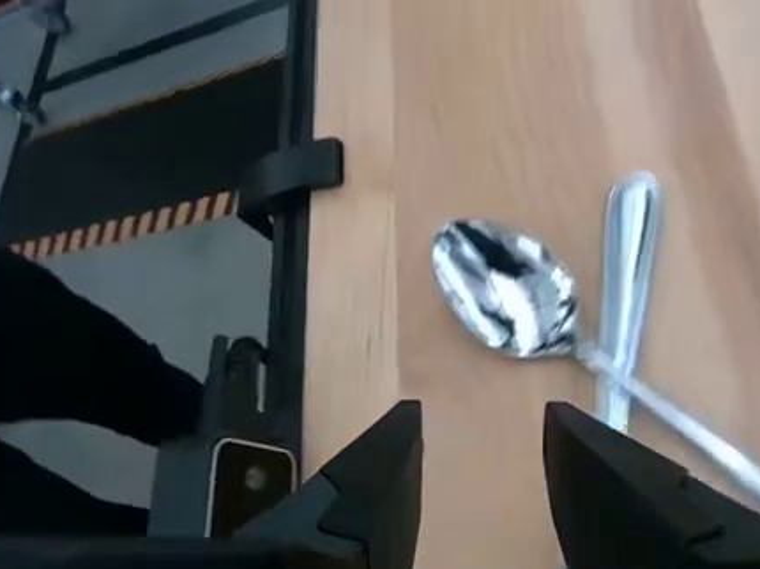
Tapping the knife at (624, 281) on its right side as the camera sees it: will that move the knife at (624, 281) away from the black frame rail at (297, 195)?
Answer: no
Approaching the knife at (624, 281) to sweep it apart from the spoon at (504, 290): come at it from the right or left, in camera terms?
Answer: left
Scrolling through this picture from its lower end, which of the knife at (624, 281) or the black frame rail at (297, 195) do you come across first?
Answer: the knife
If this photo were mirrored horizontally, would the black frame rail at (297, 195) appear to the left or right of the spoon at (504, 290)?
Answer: right
